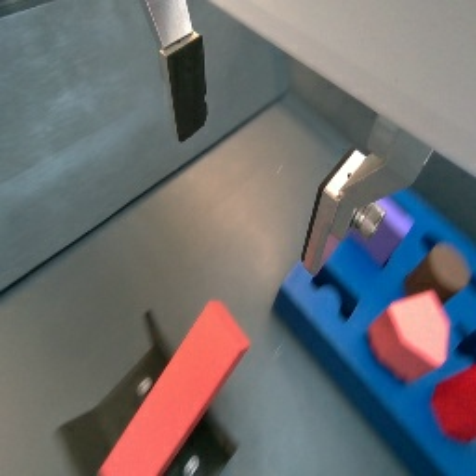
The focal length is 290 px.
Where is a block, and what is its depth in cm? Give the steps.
Position in the image: (177, 391)
Edge pixels: (154, 385), (201, 416)
Span in the image = √((201 − 154)² + (416 − 385)²) = 56 px
True span ≈ 4.5 cm
Depth = focal length × true span ÷ span in the image = 290 × 4.5 ÷ 56 = 23.3 cm
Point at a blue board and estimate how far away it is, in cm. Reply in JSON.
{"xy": [354, 344], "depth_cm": 30.5}
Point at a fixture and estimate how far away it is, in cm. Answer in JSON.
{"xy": [108, 424], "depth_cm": 28.5}
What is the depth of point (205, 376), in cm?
22.9
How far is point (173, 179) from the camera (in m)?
0.440
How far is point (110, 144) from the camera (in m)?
0.387
